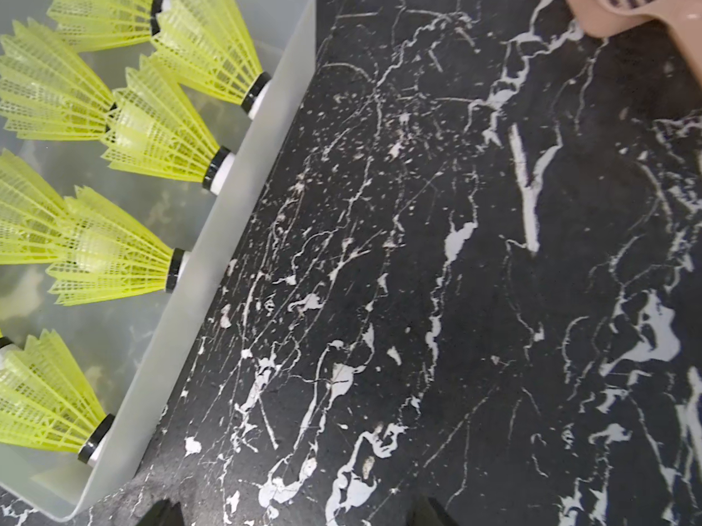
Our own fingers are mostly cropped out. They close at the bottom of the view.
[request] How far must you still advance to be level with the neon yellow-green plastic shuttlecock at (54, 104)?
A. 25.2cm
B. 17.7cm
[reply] B
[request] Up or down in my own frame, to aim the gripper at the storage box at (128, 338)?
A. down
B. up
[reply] A
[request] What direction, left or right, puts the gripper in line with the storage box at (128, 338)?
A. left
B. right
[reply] A
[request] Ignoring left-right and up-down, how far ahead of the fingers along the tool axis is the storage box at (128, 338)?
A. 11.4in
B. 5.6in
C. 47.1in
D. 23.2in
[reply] B
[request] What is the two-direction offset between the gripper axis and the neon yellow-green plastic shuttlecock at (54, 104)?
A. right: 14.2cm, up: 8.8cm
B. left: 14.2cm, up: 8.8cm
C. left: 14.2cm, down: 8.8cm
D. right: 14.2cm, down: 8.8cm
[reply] B
